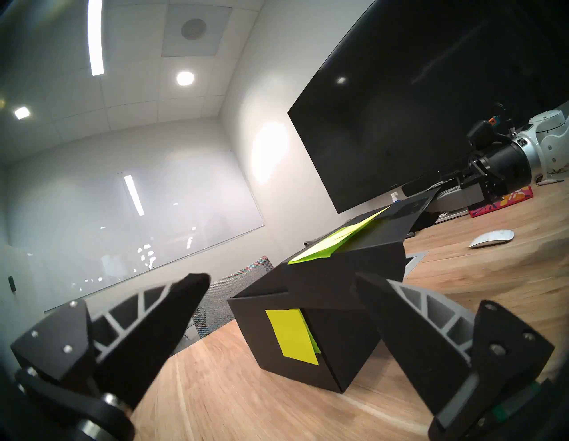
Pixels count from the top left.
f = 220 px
i need the depth for the mouse located at column 492, row 239
A rough figure will do. Tell me briefly.
The depth is 0.4 m.
i need the depth for the surface at column 219, row 359
A rough figure will do. Tell me briefly.
The depth is 0.5 m.
i need the depth for the surface at column 73, row 181
A rough figure will do. Tell me briefly.
The depth is 2.0 m.
i need the depth for the surface at column 382, row 107
A rough figure will do. Tell me briefly.
The depth is 1.1 m.
i need the depth for the surface at column 259, row 417
A rough figure will do. Tell me briefly.
The depth is 0.3 m.
i need the depth for the surface at column 243, row 153
A rough figure will do. Tell me briefly.
The depth is 2.8 m.
